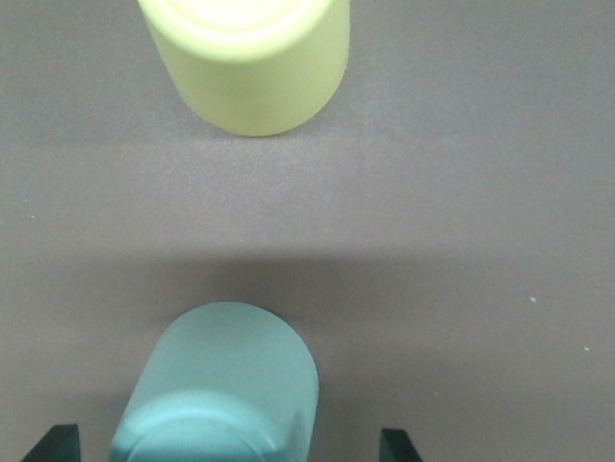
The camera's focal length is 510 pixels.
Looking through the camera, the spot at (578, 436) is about twenty-two centimetres away.
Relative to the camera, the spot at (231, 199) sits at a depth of twenty-one centimetres.
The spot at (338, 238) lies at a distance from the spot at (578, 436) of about fourteen centimetres.
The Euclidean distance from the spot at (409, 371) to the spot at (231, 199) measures eleven centimetres.
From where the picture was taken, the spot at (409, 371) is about twenty-two centimetres away.
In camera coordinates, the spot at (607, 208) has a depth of twenty-two centimetres.
